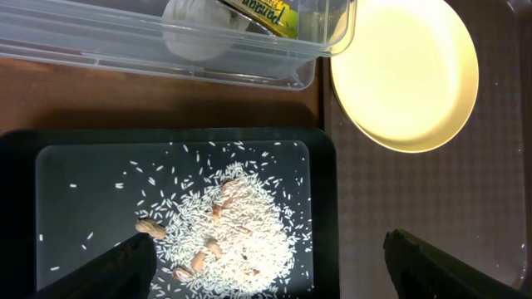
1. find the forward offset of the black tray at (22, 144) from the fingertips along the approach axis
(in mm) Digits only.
118
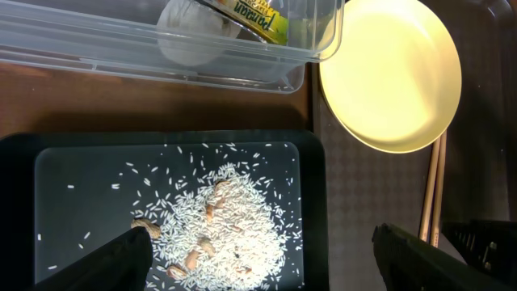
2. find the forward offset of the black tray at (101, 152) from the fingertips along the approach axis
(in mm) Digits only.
142
